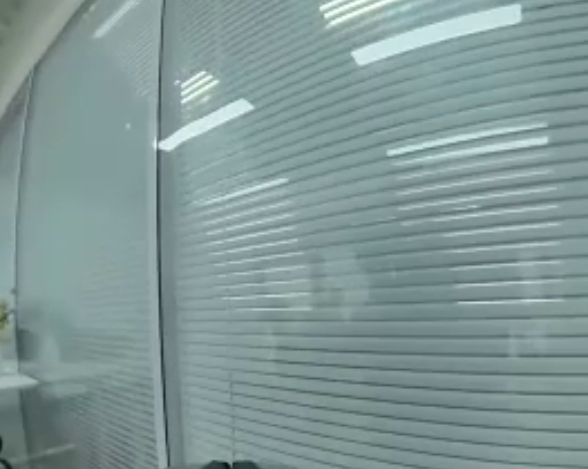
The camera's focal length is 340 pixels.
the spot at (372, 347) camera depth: 46.6 cm
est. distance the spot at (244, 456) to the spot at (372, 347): 32.0 cm
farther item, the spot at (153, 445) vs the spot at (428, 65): the spot at (153, 445)
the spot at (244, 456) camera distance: 52.8 cm
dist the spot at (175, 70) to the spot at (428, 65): 55.3 cm
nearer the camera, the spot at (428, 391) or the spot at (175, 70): the spot at (428, 391)
